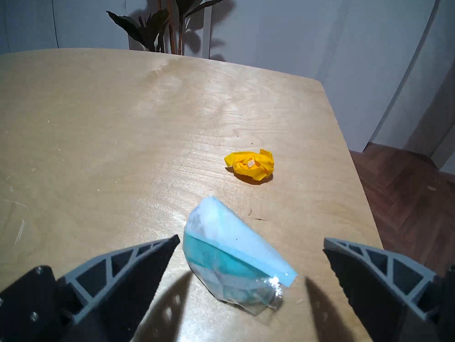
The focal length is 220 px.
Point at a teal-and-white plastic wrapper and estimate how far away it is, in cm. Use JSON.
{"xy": [237, 265], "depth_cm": 11.8}
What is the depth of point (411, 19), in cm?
105.7
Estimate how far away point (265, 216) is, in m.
0.197
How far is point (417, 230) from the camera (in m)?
1.214
